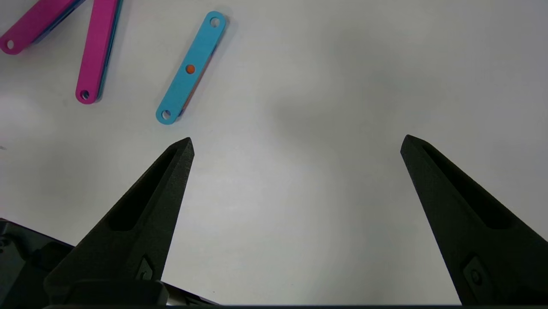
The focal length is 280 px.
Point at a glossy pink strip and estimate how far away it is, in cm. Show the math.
Pixel: (103, 12)
Endpoints: (84, 48), (107, 53)
Size in pixels = √((107 − 84)² + (53 − 48)²) = 24 px
Actual size ≈ 2.2 cm
Distance = focal length × actual size ÷ size in pixels = 280 × 2.2 ÷ 24 = 25.7 cm
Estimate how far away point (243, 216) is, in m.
0.30
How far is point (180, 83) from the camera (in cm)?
27.0
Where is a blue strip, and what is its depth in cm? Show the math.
Pixel: (210, 33)
Endpoints: (182, 63), (201, 73)
Size in pixels = √((201 − 182)² + (73 − 63)²) = 21 px
Actual size ≈ 2.0 cm
Distance = focal length × actual size ÷ size in pixels = 280 × 2.0 ÷ 21 = 26.7 cm
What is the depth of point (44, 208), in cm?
30.0
